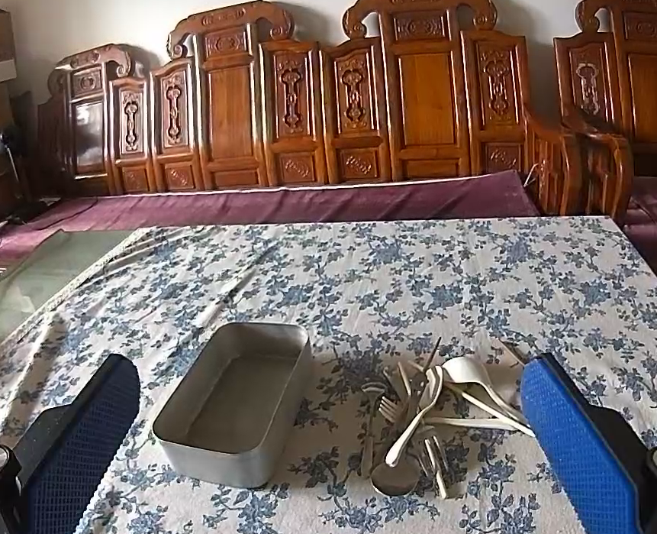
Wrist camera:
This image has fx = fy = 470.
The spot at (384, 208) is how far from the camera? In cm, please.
129.8 cm
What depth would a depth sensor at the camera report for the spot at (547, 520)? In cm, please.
33.4 cm
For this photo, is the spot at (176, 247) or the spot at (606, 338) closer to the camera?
The spot at (606, 338)
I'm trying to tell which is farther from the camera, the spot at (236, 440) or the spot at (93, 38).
The spot at (93, 38)
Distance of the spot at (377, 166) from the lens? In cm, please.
154.5 cm
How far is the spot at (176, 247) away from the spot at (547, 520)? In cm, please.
84.8 cm
